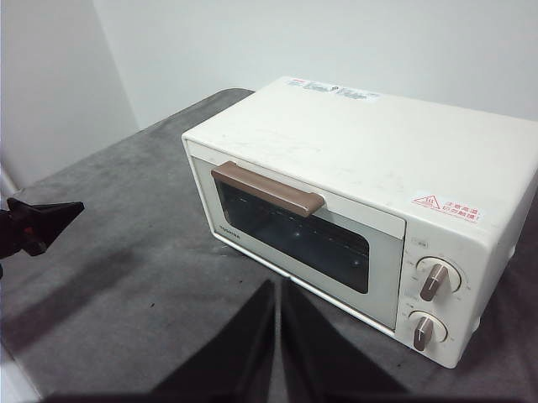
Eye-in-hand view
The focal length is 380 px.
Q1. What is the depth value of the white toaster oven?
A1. Relative to the camera, the white toaster oven sits at a depth of 31.2 cm.

